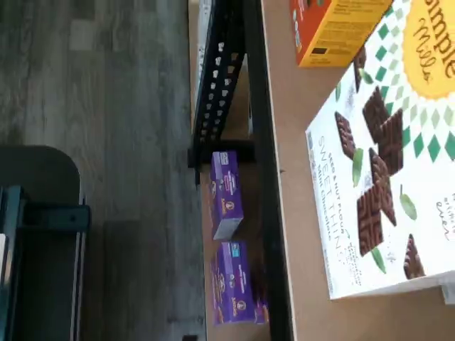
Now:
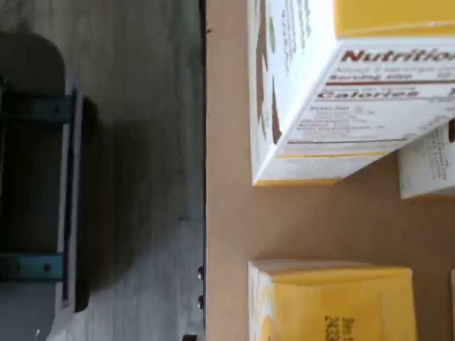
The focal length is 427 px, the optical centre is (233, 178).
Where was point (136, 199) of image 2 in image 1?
[125, 301]
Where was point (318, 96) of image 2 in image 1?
out of view
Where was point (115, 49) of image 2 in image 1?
[106, 154]
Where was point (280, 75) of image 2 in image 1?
[431, 239]
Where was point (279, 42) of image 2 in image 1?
[430, 218]
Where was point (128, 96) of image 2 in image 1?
[118, 198]
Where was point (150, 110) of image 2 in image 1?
[139, 211]
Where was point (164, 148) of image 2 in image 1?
[153, 247]
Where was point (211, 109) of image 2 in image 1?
[290, 235]
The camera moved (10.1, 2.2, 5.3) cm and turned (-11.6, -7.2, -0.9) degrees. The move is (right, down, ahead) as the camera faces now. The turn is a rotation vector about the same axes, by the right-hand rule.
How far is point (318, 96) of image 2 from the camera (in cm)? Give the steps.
Same point in image 1: out of view, so can't triangulate
Depth ≈ 10.6 cm
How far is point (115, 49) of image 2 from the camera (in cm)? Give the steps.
Same point in image 1: (106, 154)
Lens distortion: small
With the camera's turn undone = (106, 154) rotated by (11.6, 7.2, 0.9) degrees = (161, 65)
Parallax in x = 161 - 115 = 46 px
Pixels from centre = 161 - 233 = -72 px
Depth = (focal length × move right - pixels from centre × move ahead) / parallax = (427 × 10.1 - (-72) × 5.3) / 46 = (4312.7 - (-381.6)) / 46 = 4694.3 / 46 = 102.0 cm
